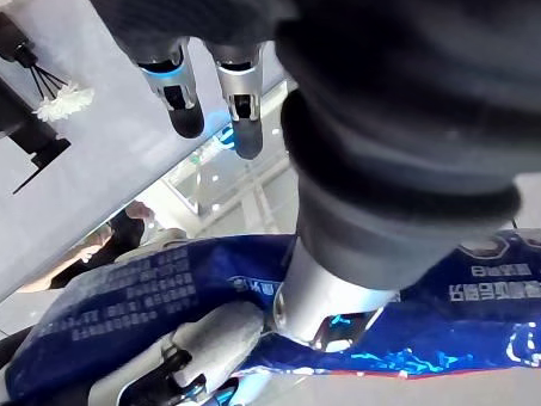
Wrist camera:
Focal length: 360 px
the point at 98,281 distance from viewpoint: 14.9 cm
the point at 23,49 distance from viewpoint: 51.2 cm
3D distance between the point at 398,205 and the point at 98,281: 12.4 cm
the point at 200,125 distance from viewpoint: 18.6 cm
